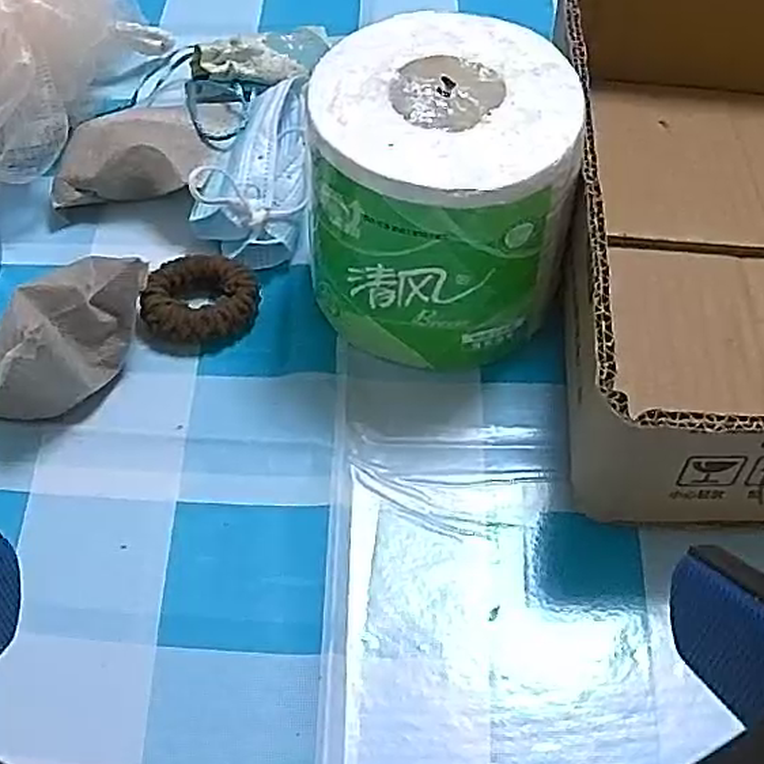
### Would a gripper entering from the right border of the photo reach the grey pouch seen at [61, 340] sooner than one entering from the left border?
no

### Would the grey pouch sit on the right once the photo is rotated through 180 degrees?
yes

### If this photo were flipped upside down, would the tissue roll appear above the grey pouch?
no

